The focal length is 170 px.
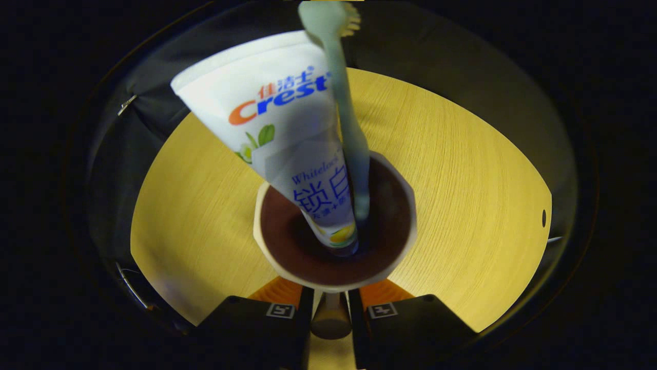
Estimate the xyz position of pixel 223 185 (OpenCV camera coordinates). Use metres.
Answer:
(-0.151, -0.007, 0.201)

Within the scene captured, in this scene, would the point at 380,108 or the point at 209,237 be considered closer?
the point at 209,237

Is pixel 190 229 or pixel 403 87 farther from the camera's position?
pixel 403 87

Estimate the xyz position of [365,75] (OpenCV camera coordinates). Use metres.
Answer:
(0.073, -0.260, 0.251)

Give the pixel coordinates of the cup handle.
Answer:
[331, 318]

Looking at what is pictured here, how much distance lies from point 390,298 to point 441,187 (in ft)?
0.56

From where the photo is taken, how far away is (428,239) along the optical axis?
162 mm

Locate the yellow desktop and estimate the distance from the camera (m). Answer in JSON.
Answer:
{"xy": [462, 180], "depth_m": 0.179}

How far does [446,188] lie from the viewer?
0.18m

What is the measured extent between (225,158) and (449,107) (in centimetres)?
42.1

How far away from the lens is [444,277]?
0.14 meters

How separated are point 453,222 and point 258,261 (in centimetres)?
24.9

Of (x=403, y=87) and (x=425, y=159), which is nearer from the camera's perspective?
(x=425, y=159)

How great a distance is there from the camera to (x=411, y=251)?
160mm

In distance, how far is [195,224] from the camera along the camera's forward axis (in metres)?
0.19

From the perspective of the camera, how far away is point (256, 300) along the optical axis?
6.6 cm

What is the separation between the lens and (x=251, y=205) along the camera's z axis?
0.19 m

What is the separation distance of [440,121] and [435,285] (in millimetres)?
285

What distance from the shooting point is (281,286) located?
0.302 ft
